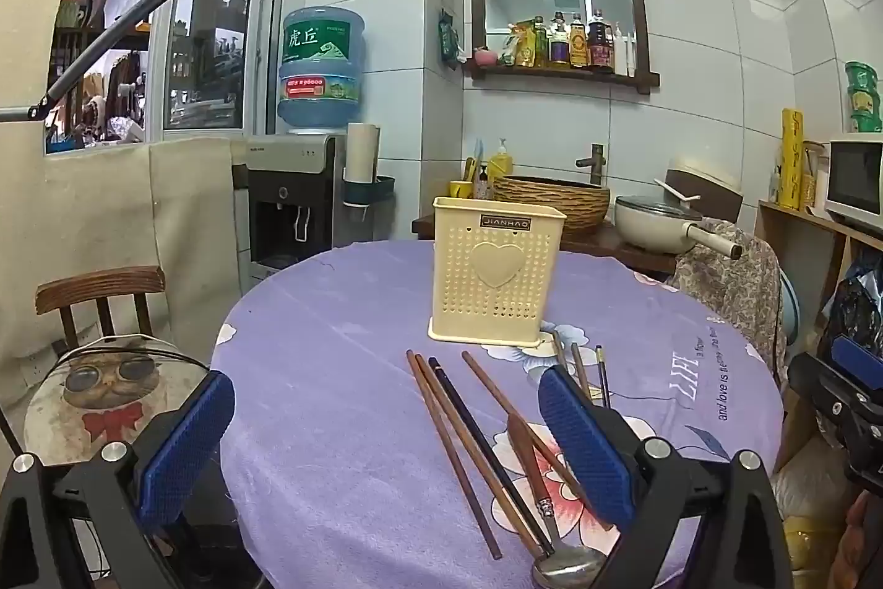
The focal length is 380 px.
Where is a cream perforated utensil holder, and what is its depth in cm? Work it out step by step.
Location: (496, 251)
Opposite edges: (433, 268), (551, 277)
Size in the image = sqrt((551 - 433)^2 + (277 - 268)^2) = 118 px
True size: about 12.9 cm
Distance = focal length * true size / size in the image = 380 * 12.9 / 118 = 41.5 cm
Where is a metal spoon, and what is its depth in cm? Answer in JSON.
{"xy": [572, 562], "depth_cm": 14.6}
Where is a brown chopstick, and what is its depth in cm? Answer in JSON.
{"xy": [417, 371], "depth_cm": 35.8}
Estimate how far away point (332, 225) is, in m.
1.065
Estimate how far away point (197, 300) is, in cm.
105.5
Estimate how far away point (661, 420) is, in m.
0.254
